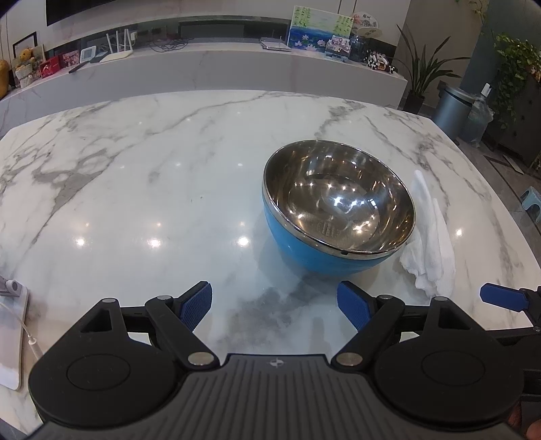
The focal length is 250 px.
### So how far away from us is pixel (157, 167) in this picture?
Approximately 11.4 in

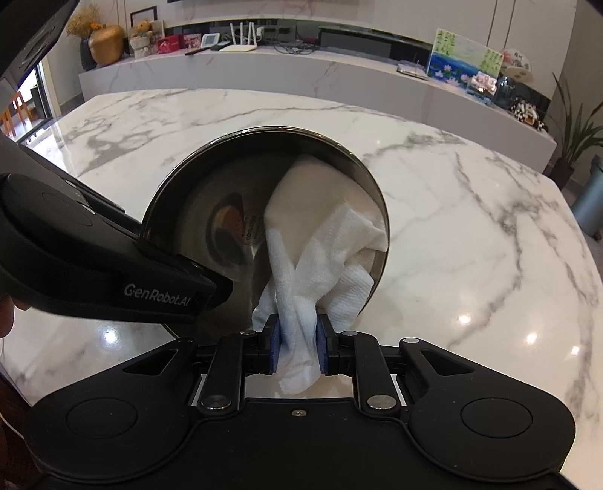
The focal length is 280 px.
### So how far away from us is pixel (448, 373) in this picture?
Approximately 2.8 in

